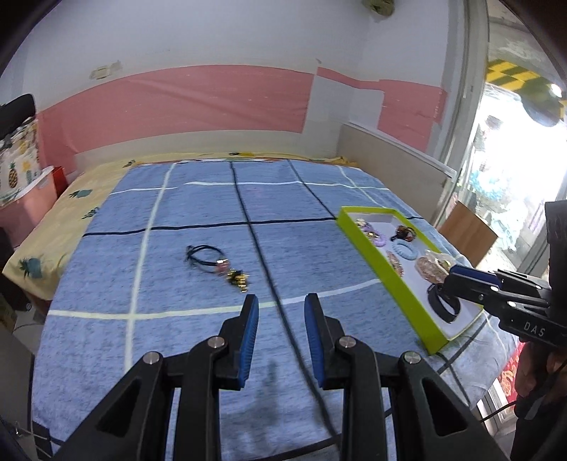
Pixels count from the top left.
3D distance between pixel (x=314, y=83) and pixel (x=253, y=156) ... 68.4 centimeters
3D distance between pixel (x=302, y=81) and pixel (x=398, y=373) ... 158.5 centimeters
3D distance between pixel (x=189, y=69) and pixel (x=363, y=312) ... 149.5 centimeters
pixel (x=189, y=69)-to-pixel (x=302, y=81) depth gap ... 22.9 centimeters
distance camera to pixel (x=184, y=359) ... 7.1 centimeters
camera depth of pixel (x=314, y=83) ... 118.8 centimeters
